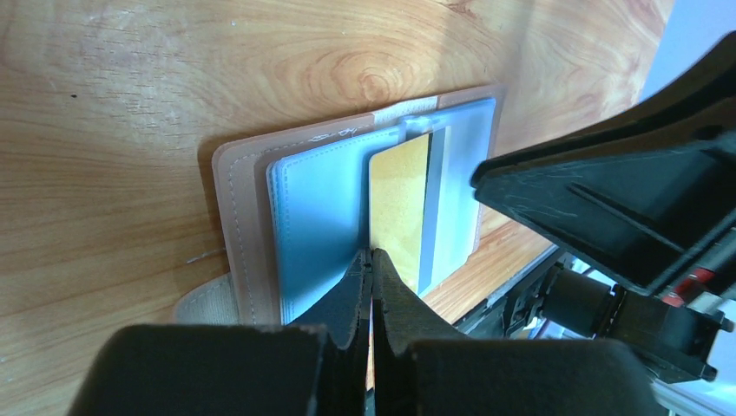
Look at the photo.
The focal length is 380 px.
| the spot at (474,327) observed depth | 0.31 meters. |
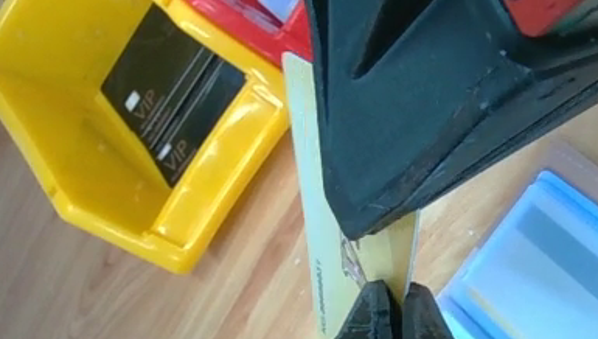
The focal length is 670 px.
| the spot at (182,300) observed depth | 0.40 meters. |
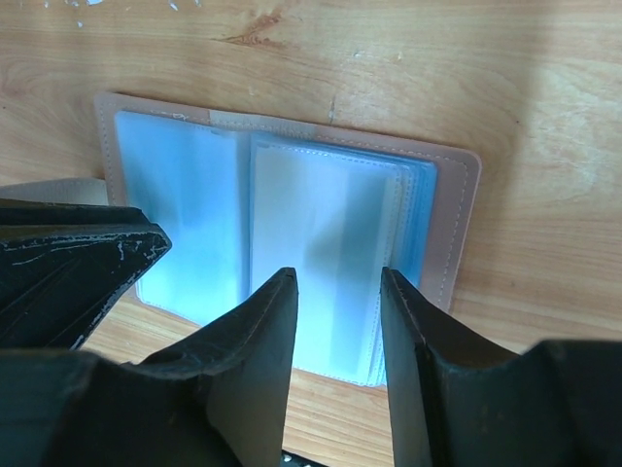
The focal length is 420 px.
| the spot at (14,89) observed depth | 0.21 meters. |
